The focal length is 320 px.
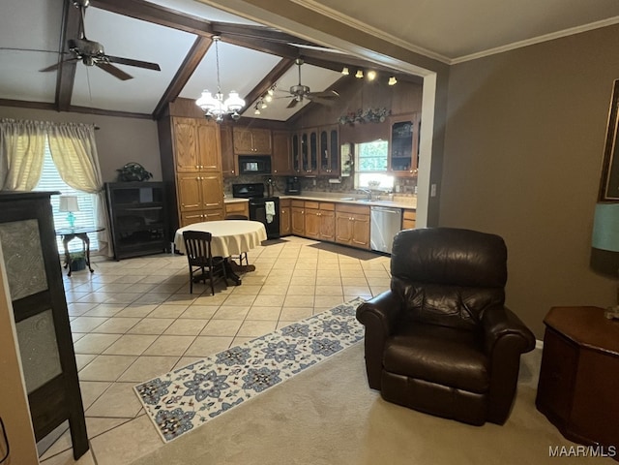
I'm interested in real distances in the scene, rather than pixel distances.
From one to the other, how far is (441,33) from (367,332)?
224 cm

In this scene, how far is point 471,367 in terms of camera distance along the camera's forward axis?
176 cm

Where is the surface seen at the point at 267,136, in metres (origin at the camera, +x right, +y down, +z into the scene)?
(-0.92, -2.11, 6.99)

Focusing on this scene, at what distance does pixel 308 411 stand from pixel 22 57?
4.91 metres

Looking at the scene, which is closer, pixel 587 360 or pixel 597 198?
pixel 587 360

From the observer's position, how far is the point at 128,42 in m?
3.85

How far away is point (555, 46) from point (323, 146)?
4.53 meters

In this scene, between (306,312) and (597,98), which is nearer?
(597,98)

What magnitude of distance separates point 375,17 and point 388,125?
3385mm

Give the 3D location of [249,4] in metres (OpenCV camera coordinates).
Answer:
(-0.33, -1.24, 1.74)

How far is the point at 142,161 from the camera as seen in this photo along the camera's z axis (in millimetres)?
5871

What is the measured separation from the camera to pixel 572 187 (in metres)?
2.42

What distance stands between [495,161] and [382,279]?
2.10 meters

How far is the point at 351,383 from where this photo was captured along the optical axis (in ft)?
7.38

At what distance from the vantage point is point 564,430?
69.8 inches

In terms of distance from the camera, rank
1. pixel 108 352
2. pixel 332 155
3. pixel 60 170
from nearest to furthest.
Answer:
1. pixel 108 352
2. pixel 60 170
3. pixel 332 155

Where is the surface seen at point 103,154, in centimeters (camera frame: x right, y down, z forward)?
(-353, -133, 544)

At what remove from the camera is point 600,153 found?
2273 millimetres

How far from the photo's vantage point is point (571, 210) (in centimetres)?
244

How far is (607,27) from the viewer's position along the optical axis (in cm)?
217

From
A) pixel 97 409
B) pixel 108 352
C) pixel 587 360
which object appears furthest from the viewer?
pixel 108 352

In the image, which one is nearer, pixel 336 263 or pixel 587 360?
pixel 587 360

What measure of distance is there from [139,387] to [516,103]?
3.63m
